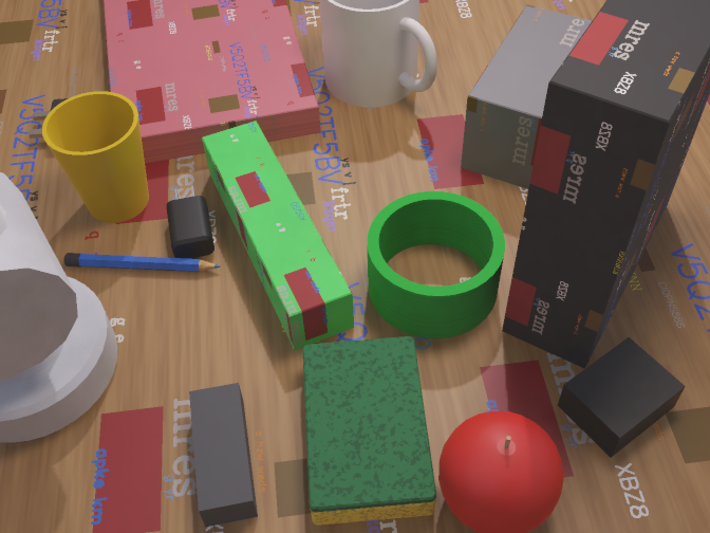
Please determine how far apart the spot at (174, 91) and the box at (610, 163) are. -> 40.0 cm
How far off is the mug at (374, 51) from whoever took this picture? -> 67.1 cm
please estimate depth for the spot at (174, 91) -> 69.2 cm
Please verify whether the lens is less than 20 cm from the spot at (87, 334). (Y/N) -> N
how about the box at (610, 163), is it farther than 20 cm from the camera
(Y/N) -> Y
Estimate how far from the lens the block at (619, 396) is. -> 50.6 cm
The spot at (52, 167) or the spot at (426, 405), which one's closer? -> The spot at (426, 405)
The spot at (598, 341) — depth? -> 55.8 cm
